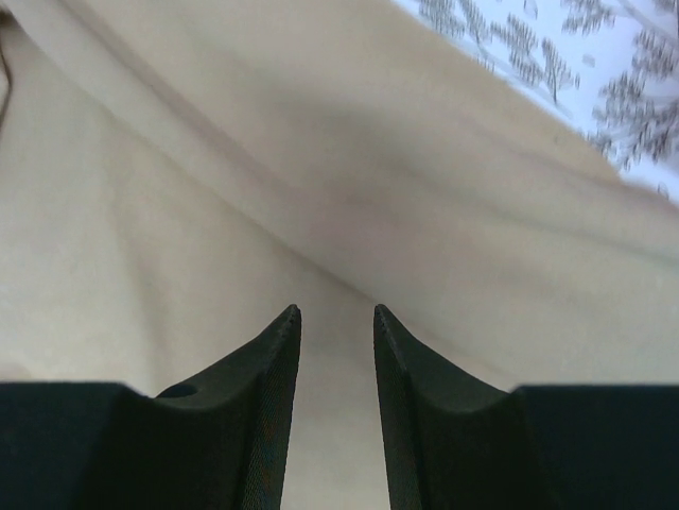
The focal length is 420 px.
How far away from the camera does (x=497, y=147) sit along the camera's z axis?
0.163m

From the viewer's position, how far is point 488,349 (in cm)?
17.9

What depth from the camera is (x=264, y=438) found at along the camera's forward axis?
0.259ft

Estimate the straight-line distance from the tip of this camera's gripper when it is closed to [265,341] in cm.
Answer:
4.6

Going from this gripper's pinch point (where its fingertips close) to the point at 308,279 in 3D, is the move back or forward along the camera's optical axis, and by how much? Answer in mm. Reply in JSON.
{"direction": "forward", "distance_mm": 29}

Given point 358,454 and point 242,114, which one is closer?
point 242,114

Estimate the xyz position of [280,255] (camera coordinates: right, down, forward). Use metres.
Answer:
(-0.025, -0.002, 0.175)

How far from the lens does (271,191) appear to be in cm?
17.3

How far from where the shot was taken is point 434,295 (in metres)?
0.176

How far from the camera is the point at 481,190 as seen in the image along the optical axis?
6.56 inches

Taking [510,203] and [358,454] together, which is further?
[358,454]

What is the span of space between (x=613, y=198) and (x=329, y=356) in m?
0.133

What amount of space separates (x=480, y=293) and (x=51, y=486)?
0.543 feet

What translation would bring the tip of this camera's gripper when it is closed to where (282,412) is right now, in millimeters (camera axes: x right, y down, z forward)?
(-13, 18, -47)

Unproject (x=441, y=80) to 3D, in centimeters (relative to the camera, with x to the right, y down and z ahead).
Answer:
(3.9, -6.9, 16.0)

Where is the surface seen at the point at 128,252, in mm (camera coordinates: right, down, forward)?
(-91, -3, 180)

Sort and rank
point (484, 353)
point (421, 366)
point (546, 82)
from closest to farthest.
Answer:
point (421, 366), point (546, 82), point (484, 353)

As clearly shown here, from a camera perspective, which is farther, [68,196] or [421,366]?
[68,196]

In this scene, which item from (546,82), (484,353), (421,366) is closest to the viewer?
(421,366)

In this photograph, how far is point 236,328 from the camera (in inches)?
7.22

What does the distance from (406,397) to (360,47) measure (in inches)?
5.43

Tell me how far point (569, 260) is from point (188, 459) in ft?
0.541

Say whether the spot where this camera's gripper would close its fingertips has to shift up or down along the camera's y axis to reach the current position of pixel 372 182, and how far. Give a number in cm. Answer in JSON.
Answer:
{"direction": "up", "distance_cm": 5.1}

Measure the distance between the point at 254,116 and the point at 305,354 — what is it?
0.337ft

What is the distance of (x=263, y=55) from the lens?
164mm

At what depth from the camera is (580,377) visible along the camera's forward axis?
17.7 centimetres

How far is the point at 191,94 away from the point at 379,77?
7.6 cm
